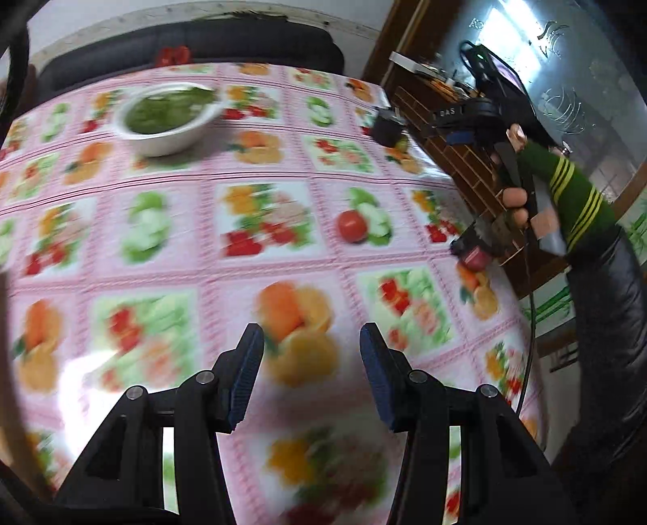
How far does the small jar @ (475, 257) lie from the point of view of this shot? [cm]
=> Around 26.6 centimetres.
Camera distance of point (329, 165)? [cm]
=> It's about 31.4 centimetres away.
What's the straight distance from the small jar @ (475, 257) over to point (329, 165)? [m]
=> 0.226 metres
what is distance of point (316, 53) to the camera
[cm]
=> It's about 101.5 centimetres away.
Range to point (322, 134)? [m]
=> 0.363 metres.
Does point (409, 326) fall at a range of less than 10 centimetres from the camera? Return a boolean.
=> false
